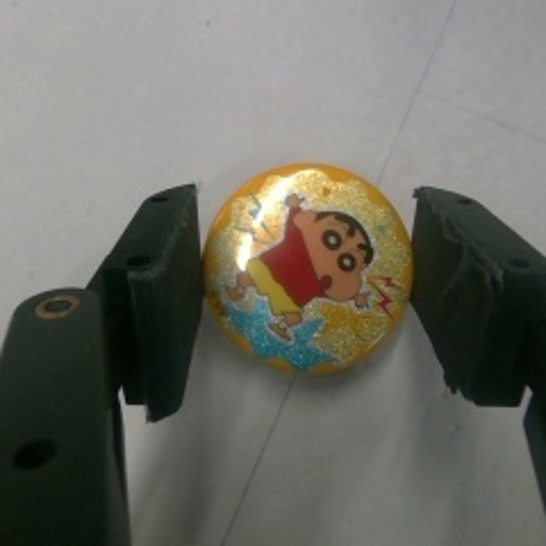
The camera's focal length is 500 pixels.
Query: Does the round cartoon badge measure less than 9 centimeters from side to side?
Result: Yes
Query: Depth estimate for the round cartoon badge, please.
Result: About 9.2 centimeters
